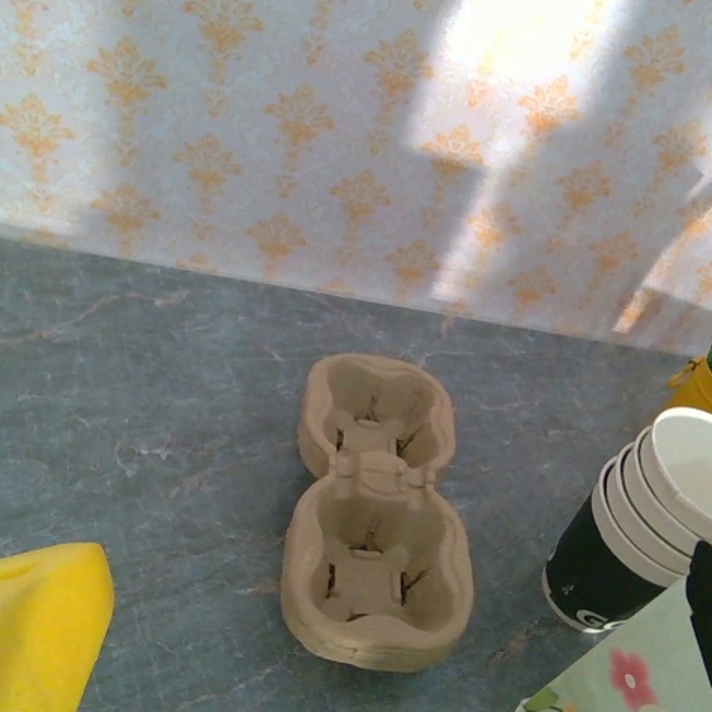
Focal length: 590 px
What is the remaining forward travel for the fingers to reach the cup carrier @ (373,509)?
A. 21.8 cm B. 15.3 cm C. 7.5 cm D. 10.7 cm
A
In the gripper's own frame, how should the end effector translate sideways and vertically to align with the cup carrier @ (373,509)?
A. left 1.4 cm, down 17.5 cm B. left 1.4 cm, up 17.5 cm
A
